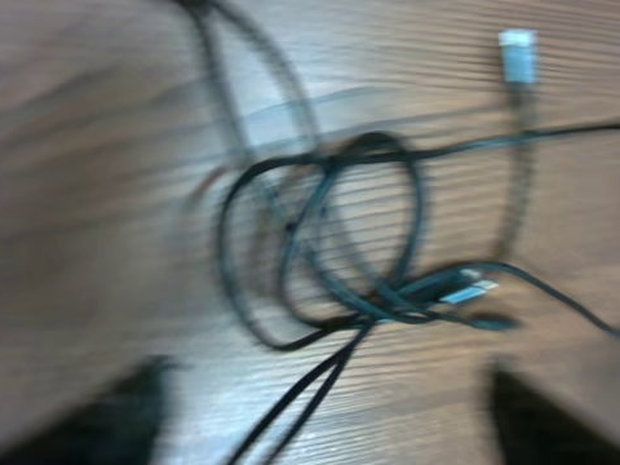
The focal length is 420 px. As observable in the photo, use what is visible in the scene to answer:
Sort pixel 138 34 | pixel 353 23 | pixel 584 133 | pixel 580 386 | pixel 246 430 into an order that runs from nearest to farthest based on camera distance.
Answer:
pixel 138 34
pixel 353 23
pixel 246 430
pixel 584 133
pixel 580 386

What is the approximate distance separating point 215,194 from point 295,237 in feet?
0.15

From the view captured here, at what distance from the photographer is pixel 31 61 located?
18.3 cm

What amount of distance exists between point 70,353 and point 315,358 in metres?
0.13

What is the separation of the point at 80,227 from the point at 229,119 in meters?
0.09

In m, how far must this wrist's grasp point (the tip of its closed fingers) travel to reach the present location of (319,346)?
0.15

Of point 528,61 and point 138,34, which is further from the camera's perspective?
point 528,61

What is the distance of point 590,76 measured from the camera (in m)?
0.26

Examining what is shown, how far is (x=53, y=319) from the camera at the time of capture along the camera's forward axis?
0.20m

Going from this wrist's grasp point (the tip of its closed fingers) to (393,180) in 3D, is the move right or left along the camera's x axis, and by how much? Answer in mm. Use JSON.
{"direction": "right", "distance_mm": 43}

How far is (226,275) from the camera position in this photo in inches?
8.74

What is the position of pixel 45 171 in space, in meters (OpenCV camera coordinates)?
(-0.117, -0.027, 0.192)

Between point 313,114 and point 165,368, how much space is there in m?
0.15

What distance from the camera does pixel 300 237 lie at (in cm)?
22.9

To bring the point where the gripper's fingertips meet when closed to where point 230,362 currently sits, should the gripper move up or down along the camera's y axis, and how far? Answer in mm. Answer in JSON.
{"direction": "down", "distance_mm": 37}

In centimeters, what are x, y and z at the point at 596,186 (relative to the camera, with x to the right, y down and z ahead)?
(20.0, -3.2, 28.0)

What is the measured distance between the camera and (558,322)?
294 mm

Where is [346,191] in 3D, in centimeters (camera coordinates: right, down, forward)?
(2.1, -2.2, 23.1)

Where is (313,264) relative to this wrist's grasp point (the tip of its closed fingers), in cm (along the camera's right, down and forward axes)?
(-0.3, -1.6, 13.9)

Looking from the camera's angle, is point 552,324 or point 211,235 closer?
point 211,235

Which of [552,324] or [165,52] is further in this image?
[552,324]

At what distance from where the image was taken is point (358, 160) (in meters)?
0.23

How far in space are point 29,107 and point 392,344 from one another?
0.22 meters

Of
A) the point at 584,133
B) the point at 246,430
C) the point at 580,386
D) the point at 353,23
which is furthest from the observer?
the point at 580,386

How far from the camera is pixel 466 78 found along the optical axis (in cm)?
23.8

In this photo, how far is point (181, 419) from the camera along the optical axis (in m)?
0.23

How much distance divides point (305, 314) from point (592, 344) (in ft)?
0.77
